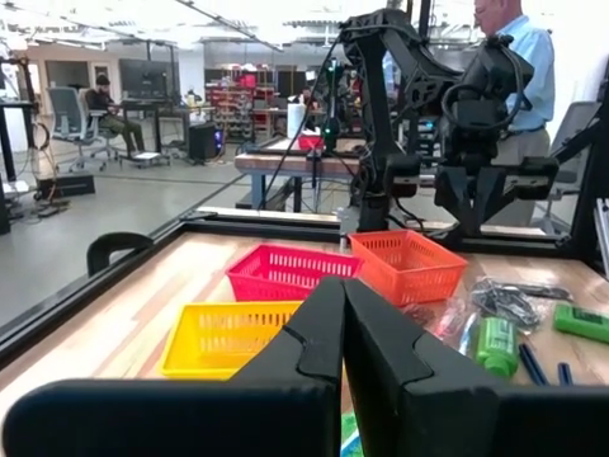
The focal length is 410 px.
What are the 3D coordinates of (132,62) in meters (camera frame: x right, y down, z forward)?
(-1.929, -1.856, 4.582)

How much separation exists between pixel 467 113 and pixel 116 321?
482 mm

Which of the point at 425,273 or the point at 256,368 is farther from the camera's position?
the point at 425,273

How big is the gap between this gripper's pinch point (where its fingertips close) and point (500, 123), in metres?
0.408

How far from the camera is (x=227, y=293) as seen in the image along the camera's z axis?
1.925 ft

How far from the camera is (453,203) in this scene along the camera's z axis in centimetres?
46.9

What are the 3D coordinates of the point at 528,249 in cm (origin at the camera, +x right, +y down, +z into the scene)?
(41.6, 3.9, 76.0)

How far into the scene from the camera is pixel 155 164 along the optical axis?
5316 millimetres

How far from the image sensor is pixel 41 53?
14.331ft

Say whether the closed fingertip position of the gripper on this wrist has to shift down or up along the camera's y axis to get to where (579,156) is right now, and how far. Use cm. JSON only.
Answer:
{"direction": "up", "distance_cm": 14.3}

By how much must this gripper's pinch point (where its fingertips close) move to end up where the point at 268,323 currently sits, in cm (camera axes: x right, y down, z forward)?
(-4.9, 8.2, 33.2)

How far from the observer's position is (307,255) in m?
0.592

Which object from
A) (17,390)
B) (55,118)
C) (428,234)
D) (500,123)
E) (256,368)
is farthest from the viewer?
(55,118)

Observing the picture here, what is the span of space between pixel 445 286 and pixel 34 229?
3.910 m

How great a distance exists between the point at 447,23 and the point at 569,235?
3.626 metres

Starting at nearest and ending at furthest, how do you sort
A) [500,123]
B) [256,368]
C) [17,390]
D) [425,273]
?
1. [256,368]
2. [17,390]
3. [500,123]
4. [425,273]

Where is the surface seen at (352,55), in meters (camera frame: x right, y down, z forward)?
(0.086, -0.316, 0.749)

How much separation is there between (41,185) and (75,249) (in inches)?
52.03

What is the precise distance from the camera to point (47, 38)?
4.343 metres

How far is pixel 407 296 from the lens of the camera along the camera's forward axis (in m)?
0.557

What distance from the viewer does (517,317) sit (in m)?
0.522

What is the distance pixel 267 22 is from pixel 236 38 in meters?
0.387

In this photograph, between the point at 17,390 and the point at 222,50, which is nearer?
the point at 17,390

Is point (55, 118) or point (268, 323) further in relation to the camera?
point (55, 118)

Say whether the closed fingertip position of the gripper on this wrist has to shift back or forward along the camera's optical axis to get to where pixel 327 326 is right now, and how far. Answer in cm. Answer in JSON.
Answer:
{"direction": "back", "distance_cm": 3.4}

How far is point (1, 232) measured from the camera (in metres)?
3.375

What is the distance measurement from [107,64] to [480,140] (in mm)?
5178
